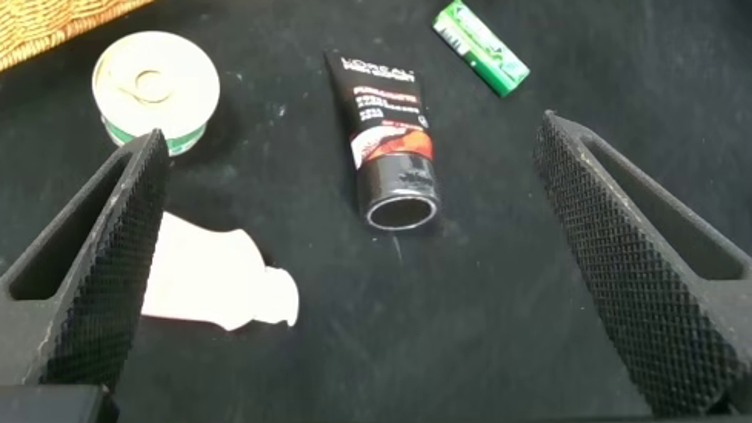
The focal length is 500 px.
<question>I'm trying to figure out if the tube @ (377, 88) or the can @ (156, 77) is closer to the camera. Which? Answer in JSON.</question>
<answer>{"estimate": "can"}</answer>
